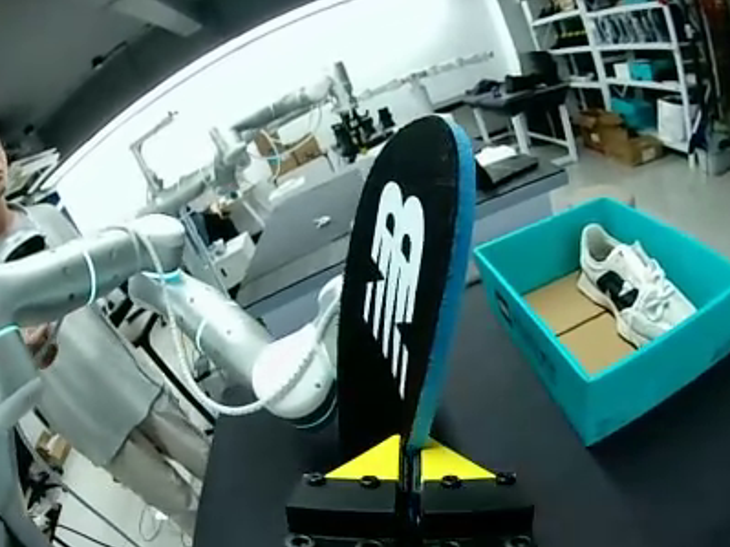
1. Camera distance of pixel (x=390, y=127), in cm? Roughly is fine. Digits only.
367
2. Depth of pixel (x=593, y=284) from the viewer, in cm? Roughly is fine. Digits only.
58
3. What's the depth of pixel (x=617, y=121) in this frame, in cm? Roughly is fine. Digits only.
273
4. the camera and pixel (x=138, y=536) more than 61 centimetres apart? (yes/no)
yes
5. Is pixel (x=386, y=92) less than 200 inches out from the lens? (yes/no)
yes
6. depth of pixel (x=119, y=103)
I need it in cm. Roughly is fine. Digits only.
383
